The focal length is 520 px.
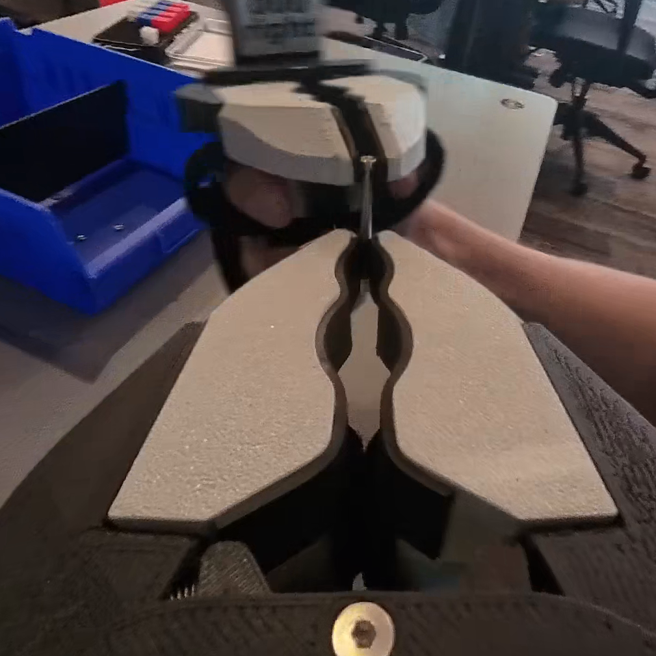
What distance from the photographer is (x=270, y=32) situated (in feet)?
0.737

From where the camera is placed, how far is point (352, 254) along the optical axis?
0.381 feet

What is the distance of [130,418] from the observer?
0.266 ft

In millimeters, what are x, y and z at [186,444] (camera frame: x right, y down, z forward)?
(-19, 15, 77)

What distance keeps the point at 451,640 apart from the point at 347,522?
24.4 centimetres

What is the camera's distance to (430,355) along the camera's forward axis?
8.7 cm

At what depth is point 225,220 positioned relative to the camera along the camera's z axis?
0.625ft

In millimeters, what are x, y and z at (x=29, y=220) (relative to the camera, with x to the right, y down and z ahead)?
(-179, -68, 328)

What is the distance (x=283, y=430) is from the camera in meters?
0.078

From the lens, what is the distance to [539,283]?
31.0cm

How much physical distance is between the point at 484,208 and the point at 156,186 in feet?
1.093

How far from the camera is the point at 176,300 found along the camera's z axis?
1.355ft

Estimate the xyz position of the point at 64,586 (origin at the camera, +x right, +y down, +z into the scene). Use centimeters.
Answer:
(-2.8, 2.7, 6.3)

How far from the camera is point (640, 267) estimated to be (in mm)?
1675
